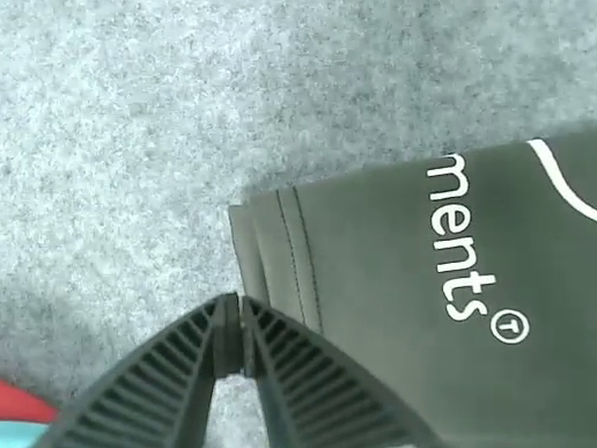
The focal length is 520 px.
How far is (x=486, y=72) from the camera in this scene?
19.6cm

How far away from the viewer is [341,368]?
10.2 centimetres

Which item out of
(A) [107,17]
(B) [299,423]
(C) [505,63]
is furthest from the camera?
(A) [107,17]

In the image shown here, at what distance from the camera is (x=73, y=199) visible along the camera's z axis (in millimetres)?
222

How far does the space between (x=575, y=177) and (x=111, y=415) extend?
0.570 ft

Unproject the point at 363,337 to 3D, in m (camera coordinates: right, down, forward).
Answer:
(0.025, 0.043, 0.202)

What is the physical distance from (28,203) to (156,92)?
76 millimetres

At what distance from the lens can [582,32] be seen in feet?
0.63

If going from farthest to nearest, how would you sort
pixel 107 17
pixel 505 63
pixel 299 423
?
pixel 107 17 → pixel 505 63 → pixel 299 423

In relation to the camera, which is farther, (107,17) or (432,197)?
(107,17)

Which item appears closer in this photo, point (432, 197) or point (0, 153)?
point (432, 197)

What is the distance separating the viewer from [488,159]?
0.20 meters

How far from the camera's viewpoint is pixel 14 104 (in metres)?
0.23

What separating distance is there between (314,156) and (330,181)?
1.3 centimetres

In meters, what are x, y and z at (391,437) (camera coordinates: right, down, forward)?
(0.015, 0.033, 0.084)

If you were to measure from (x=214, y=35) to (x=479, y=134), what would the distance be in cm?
11.1

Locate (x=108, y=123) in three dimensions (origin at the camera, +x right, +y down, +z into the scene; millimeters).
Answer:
(-81, -43, 219)

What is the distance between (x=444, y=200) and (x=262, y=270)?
0.07 metres

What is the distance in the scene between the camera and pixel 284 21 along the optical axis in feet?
0.68

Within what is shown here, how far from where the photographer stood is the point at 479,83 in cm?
19.6

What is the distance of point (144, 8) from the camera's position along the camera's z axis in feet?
0.71

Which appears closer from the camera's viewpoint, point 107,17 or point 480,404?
point 480,404

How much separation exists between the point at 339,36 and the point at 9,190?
158 mm
